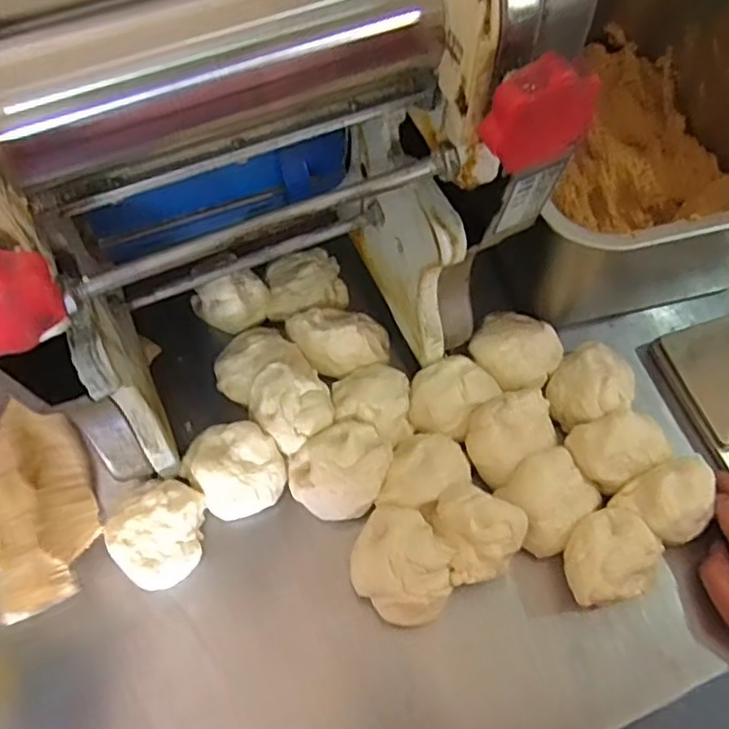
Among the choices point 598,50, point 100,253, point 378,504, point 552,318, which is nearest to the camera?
point 100,253

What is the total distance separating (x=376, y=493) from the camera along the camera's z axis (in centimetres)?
46.1

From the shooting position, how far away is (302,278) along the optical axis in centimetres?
53.9

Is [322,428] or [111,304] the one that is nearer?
[111,304]

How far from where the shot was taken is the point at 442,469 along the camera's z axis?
1.519 ft

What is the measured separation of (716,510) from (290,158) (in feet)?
1.263

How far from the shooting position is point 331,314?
0.517 metres

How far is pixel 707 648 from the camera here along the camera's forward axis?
45.4 cm

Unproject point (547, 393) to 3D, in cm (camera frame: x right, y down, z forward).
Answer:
(14.4, 2.3, 51.0)

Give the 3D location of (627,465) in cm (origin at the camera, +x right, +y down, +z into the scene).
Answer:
(18.9, 7.3, 46.6)

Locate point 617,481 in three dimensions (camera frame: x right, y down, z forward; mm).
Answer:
(182, 84, 466)

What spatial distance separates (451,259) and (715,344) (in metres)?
0.277

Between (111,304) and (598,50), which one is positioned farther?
(598,50)

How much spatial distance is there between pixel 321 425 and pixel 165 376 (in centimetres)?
14.8

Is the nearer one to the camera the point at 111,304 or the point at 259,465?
the point at 111,304

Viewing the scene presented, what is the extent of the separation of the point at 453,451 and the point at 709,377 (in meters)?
0.222

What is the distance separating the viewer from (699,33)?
0.579m

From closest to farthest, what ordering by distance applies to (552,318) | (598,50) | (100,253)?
1. (100,253)
2. (552,318)
3. (598,50)

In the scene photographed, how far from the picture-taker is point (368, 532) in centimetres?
44.9

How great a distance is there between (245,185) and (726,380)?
40.2cm

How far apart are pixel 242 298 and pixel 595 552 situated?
12.72 inches

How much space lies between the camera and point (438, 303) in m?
0.468

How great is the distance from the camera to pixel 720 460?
1.648ft
